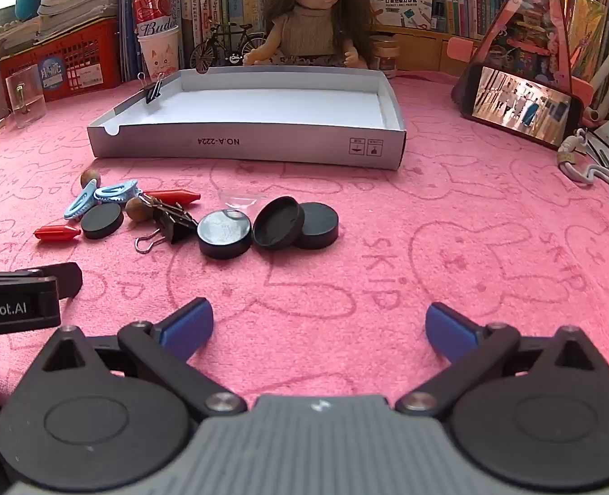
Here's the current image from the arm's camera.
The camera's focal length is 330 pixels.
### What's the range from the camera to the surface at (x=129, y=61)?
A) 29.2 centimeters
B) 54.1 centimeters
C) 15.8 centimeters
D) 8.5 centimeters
B

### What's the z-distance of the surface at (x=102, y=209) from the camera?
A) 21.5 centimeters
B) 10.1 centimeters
A

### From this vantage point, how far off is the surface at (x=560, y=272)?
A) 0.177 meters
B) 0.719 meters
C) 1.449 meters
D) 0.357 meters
A

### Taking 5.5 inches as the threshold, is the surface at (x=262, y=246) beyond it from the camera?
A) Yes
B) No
A

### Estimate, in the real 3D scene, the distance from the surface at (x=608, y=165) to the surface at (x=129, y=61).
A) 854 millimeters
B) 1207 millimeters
A

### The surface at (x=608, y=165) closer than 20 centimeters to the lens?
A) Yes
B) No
B

